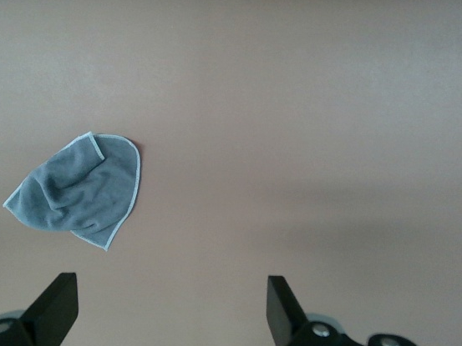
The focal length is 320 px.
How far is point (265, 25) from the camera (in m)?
0.539
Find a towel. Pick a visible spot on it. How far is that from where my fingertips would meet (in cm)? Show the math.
Where the fingertips would meet: pixel (175, 282), depth: about 16.4 cm
Towel: pixel (82, 192), depth: about 57.9 cm
Ahead = object depth - fingertip depth = 57.9 - 16.4 = 41.5 cm
Right of the fingertips: about -19.5 cm
Down from the fingertips: about -1.0 cm
Total distance = sqrt(ahead^2 + right^2 + down^2) = sqrt(41.5^2 + (-19.5)^2 + (-1.0)^2) = 45.9 cm
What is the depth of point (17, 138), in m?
0.585
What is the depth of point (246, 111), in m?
0.559
